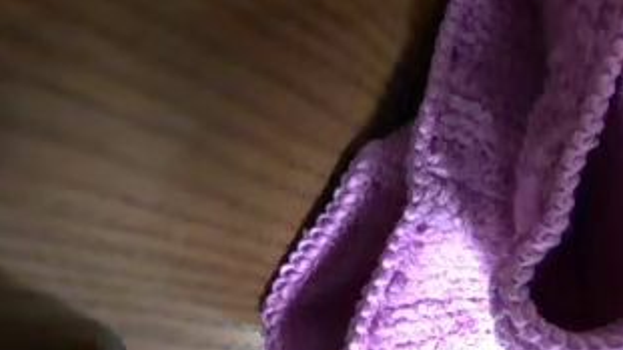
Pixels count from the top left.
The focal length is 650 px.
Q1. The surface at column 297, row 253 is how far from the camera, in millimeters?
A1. It's roughly 114 millimeters from the lens.

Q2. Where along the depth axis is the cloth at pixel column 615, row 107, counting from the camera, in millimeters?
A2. That's 86 millimeters.

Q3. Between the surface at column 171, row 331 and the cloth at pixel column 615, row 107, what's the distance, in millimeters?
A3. It's about 76 millimeters.

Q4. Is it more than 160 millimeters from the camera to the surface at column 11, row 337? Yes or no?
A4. no

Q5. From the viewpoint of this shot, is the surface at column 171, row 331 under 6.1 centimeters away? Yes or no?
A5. no

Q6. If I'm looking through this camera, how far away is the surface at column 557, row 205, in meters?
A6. It's about 0.084 meters away.

